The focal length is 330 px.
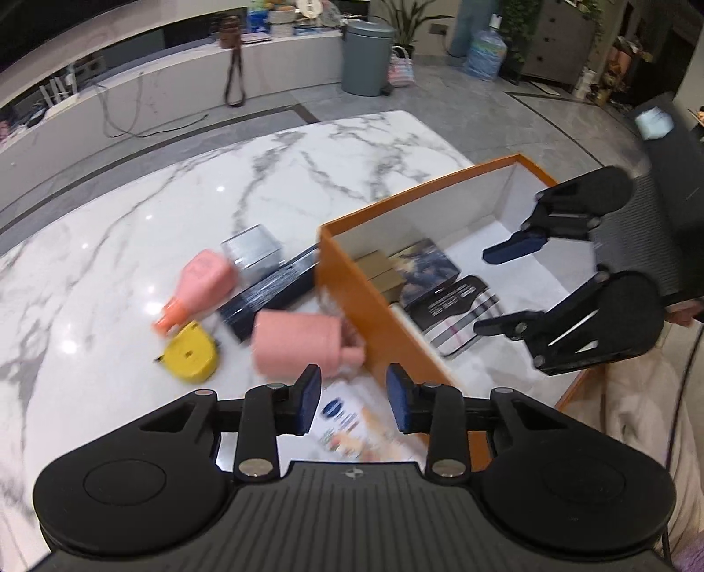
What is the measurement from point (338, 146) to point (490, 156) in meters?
1.096

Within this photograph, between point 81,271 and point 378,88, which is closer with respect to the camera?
point 81,271

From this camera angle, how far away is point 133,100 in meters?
1.078

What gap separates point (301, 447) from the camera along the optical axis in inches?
10.44

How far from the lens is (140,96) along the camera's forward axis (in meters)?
1.084

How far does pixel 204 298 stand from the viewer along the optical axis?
304mm

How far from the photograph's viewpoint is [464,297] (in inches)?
13.25

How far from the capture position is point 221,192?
0.429m

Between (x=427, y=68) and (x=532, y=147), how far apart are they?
3.508 ft

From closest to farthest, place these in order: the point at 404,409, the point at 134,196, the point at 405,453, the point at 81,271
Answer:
the point at 404,409 → the point at 405,453 → the point at 81,271 → the point at 134,196

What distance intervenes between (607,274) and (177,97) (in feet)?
5.653

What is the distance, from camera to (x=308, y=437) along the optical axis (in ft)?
0.889

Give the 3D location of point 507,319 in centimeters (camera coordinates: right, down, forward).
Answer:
(11.3, 1.9, 22.2)

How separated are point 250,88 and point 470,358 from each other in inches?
65.64

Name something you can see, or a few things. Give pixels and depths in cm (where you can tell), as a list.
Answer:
- orange box (346,286): 25.0 cm
- clear box (254,255)
- orange cap (171,317): 28.8 cm
- black packet (454,302): 33.2 cm
- marble table (272,177): 45.4 cm
- long white counter (175,88): 116.4 cm

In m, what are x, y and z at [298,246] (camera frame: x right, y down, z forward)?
(-0.064, -0.056, 0.386)

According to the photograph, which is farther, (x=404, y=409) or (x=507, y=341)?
(x=507, y=341)

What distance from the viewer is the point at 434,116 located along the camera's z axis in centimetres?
146.6
